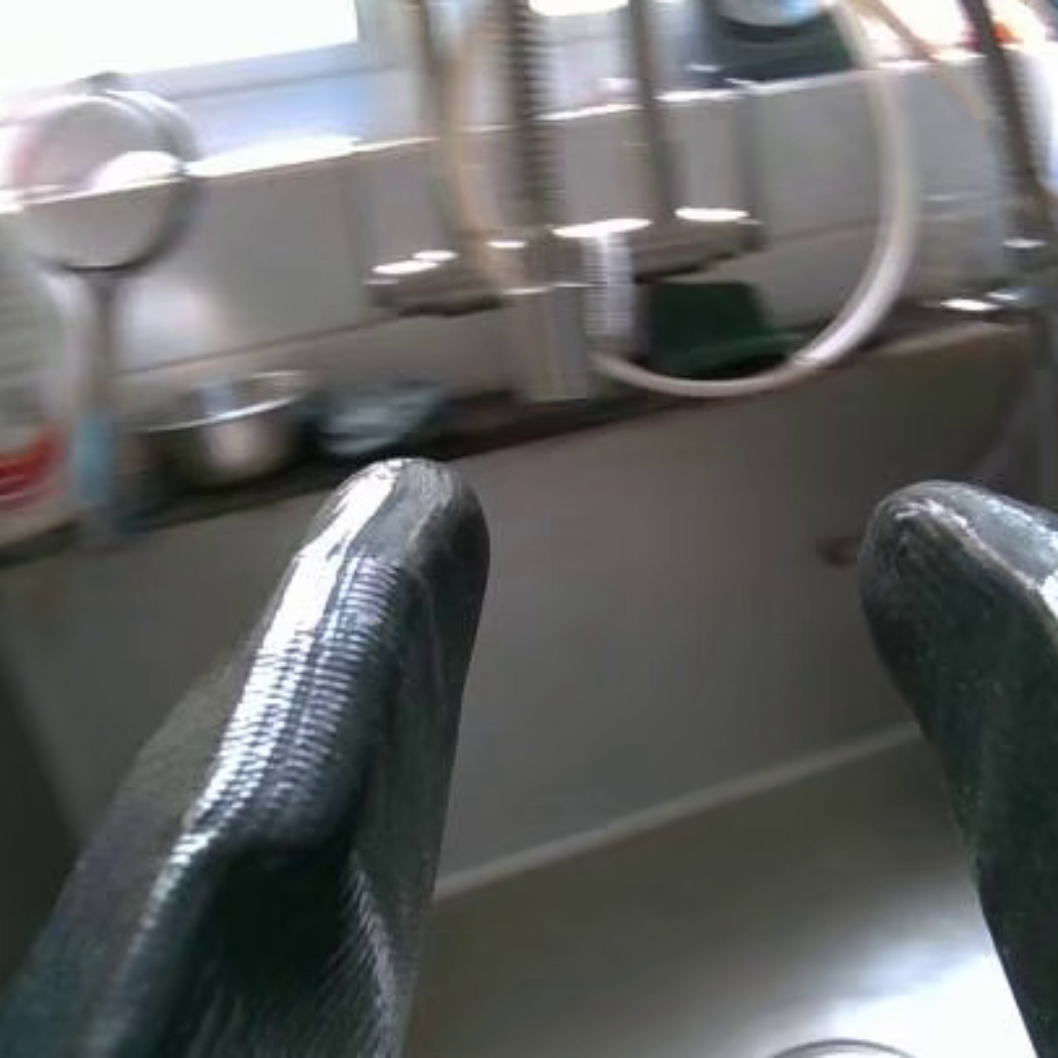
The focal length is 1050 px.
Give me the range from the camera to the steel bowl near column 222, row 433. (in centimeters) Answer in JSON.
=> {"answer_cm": 45.7}
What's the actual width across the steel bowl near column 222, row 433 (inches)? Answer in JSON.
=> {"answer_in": 2.7}
